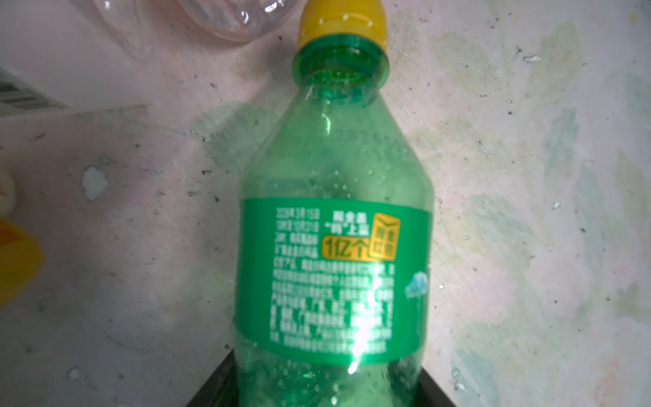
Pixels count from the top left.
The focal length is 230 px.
1. Measure how much further back point x=544, y=379 is relative to point x=176, y=237.
A) 11.6 centimeters
B) 6.1 centimeters
C) 1.7 centimeters
D) 3.2 centimeters
D) 3.2 centimeters
2. Identify whichever of point x=565, y=173 and point x=162, y=280 lies farther from the camera.
A) point x=162, y=280
B) point x=565, y=173
B) point x=565, y=173
3. Estimate depth: point x=144, y=237.
A) 16.4 centimeters
B) 3.1 centimeters
C) 5.4 centimeters
D) 9.4 centimeters
D) 9.4 centimeters
4. How far away does point x=178, y=185 sit from the point where this was shot?
A) 4.6 centimeters
B) 9.9 centimeters
B) 9.9 centimeters
5. Give me the depth of point x=394, y=369.
A) 5.8 centimeters
B) 2.8 centimeters
A) 5.8 centimeters
6. What distance is there between point x=565, y=173 and point x=144, y=237?
A) 234.5 centimeters
B) 49.1 centimeters
C) 22.5 centimeters
D) 107.3 centimeters
C) 22.5 centimeters
7. Compute the norm of the vector from point x=178, y=185 to point x=176, y=237.
A) 1.0 centimeters
B) 2.1 centimeters
C) 0.5 centimeters
D) 4.3 centimeters
B) 2.1 centimeters
